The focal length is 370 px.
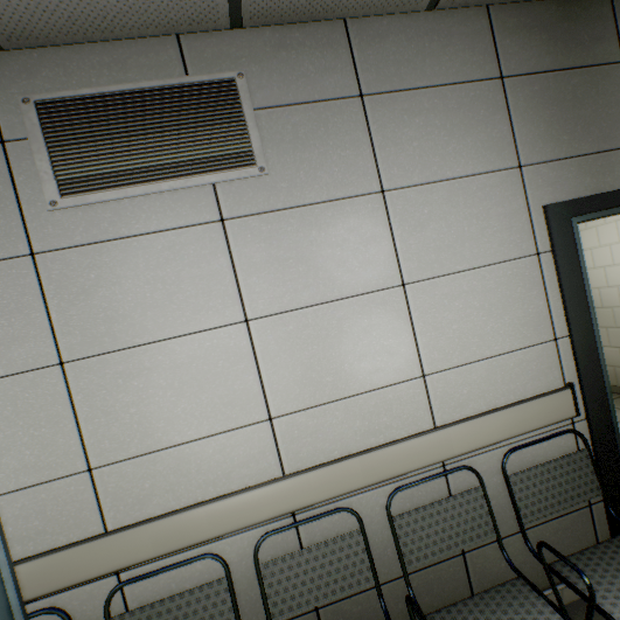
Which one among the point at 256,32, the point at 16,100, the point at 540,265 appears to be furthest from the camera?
the point at 540,265

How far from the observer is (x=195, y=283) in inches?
69.6

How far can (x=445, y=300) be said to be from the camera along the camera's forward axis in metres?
1.95

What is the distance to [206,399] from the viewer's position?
5.77 feet

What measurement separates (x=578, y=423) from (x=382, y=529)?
1268 mm

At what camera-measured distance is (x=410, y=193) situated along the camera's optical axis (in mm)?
1937

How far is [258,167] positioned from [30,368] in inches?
53.0

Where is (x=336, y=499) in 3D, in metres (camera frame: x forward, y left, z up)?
(1.83, -0.14, -0.95)

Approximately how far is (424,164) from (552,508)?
1935 mm

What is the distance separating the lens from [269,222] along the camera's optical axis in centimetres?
183

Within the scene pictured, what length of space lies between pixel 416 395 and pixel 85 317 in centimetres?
161

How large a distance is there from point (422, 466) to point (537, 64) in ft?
7.47

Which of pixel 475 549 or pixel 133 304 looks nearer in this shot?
pixel 133 304

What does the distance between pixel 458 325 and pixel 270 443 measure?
1.14 metres

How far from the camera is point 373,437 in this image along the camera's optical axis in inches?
73.6

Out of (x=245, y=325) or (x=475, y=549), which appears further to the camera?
(x=475, y=549)

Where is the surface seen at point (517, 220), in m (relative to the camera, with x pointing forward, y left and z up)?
(2.03, -1.15, 0.49)

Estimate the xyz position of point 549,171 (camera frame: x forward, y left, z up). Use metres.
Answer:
(2.06, -1.34, 0.77)

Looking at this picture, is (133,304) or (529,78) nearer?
(133,304)

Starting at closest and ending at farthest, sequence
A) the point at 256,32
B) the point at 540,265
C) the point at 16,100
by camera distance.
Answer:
the point at 16,100, the point at 256,32, the point at 540,265

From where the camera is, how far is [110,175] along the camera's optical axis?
1.71m

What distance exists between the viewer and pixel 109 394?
5.57 ft

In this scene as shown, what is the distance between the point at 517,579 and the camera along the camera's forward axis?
1687 mm
